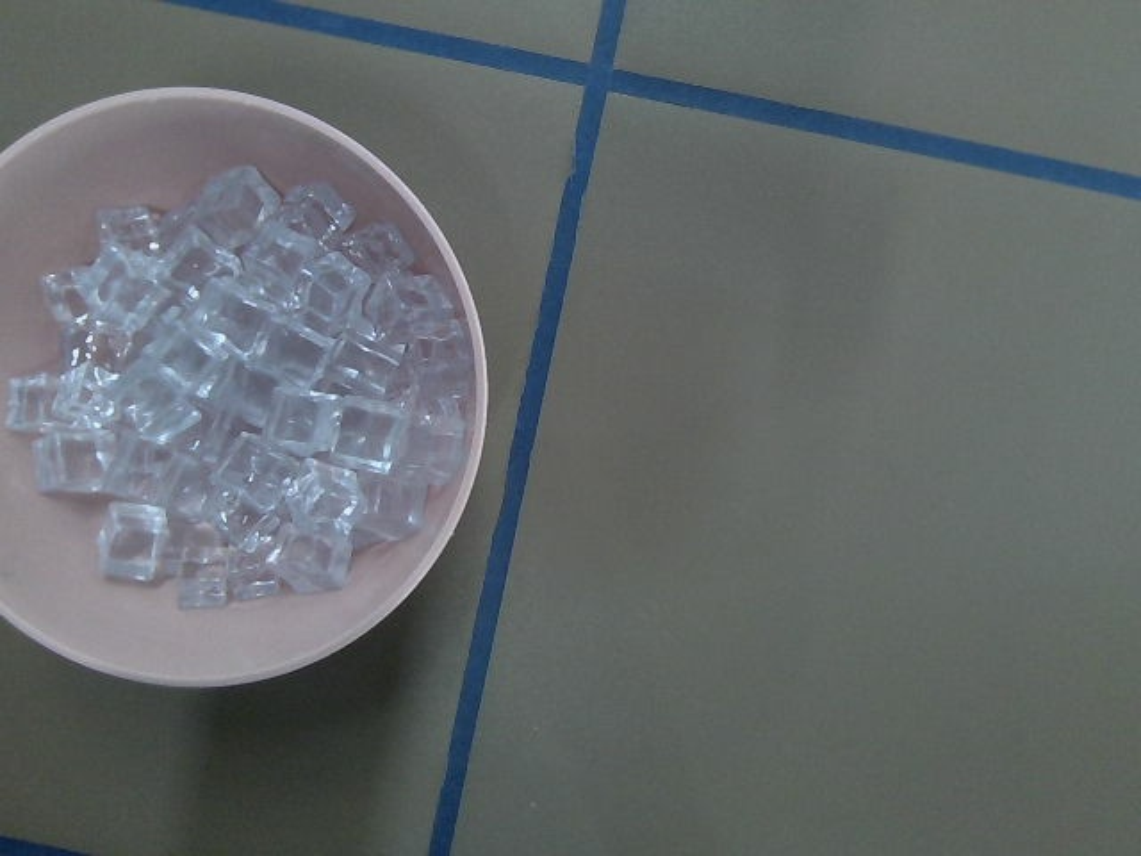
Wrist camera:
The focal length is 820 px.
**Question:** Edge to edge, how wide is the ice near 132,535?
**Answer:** Close to 1.0 in.

